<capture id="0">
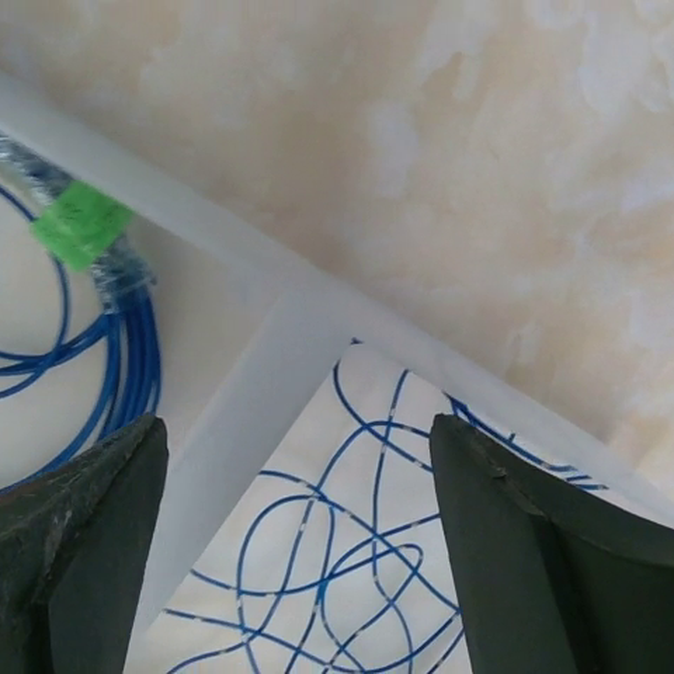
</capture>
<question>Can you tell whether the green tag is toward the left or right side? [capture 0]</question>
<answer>left</answer>
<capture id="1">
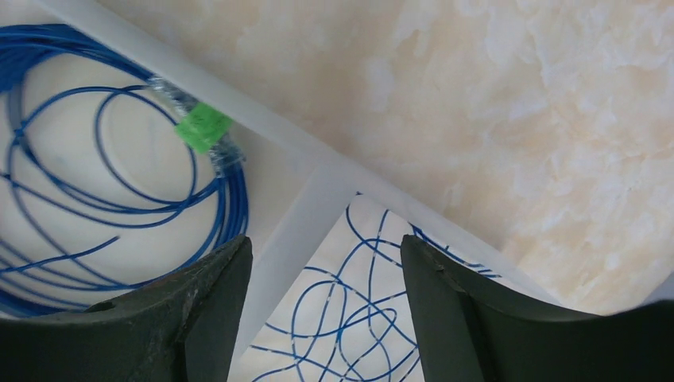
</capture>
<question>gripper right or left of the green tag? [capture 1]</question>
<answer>right</answer>
